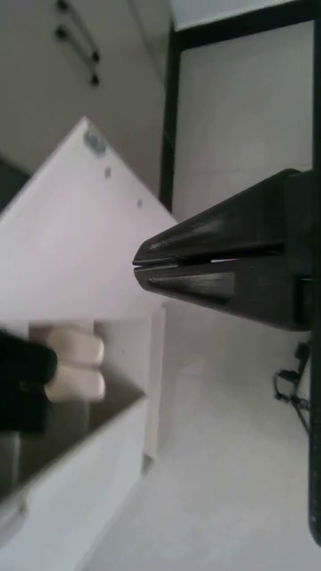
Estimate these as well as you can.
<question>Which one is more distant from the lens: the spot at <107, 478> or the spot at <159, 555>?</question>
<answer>The spot at <159, 555></answer>
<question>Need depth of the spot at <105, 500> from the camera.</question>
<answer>0.726 m</answer>
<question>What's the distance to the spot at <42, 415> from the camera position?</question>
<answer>0.488 m</answer>
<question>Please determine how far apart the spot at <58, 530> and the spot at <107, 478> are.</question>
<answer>0.183 m</answer>
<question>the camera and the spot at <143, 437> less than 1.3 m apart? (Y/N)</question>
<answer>Y</answer>
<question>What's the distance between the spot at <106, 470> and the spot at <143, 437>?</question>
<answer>0.241 m</answer>
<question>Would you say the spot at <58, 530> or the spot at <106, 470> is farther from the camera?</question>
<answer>The spot at <106, 470></answer>
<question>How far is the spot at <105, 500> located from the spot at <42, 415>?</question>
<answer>0.402 m</answer>
